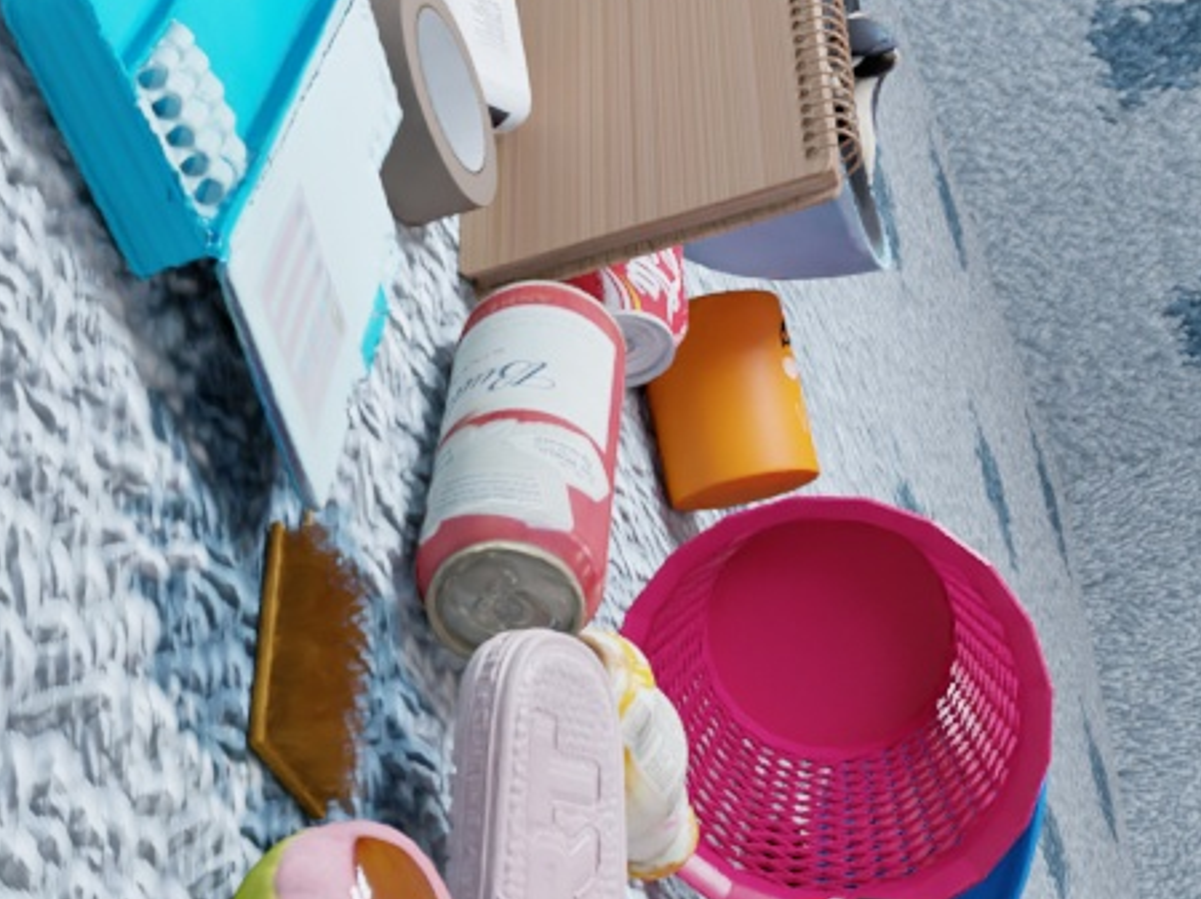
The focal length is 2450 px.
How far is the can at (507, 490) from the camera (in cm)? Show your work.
Endpoints: (510, 284), (466, 653)
Real span ≈ 13.7 cm
Span in pixels = sqrt((510 - 466)^2 + (653 - 284)^2) = 372 px
Distance = focal length * real span / span in pixels = 2450 * 13.7 / 372 = 90.2 cm
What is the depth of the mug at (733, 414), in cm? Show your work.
Endpoints: (702, 294), (747, 504)
Real span ≈ 11.1 cm
Span in pixels = sqrt((747 - 702)^2 + (504 - 294)^2) = 215 px
Distance = focal length * real span / span in pixels = 2450 * 11.1 / 215 = 126.5 cm
